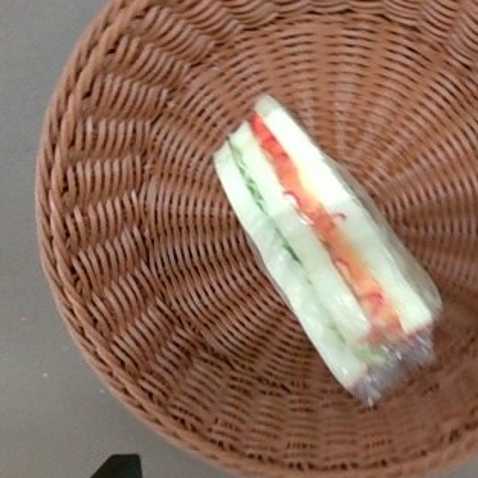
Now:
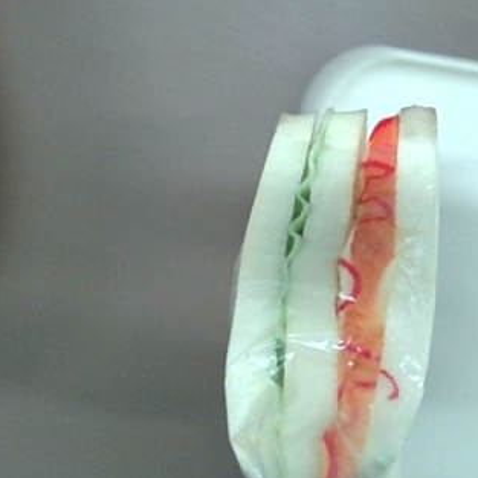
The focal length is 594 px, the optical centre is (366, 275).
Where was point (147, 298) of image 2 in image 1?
out of view
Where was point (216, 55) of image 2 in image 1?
out of view
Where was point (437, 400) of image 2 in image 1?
out of view
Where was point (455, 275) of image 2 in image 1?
out of view
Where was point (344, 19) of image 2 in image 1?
out of view
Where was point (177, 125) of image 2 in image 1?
out of view
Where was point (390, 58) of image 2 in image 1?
out of view
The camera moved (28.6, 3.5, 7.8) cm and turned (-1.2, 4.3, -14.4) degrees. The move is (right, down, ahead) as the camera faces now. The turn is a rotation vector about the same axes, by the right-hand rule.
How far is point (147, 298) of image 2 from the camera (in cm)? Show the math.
In image 1: out of view, so can't triangulate
Estimated depth ≈ 29.4 cm
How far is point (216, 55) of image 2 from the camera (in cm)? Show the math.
In image 1: out of view, so can't triangulate
Estimated depth ≈ 26.3 cm
